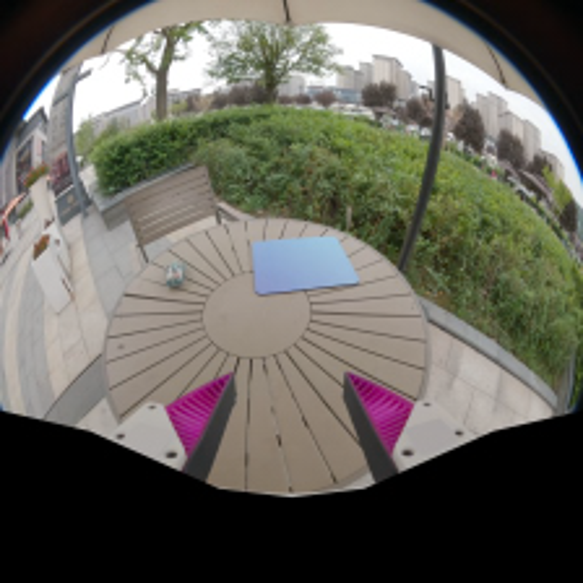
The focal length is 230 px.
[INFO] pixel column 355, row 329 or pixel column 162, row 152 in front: pixel column 355, row 329
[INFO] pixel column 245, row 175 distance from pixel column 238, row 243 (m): 1.974
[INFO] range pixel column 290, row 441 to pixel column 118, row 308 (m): 0.532
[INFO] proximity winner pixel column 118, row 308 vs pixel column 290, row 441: pixel column 290, row 441
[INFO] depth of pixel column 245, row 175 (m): 2.260
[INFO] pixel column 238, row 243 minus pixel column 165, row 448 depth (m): 0.615
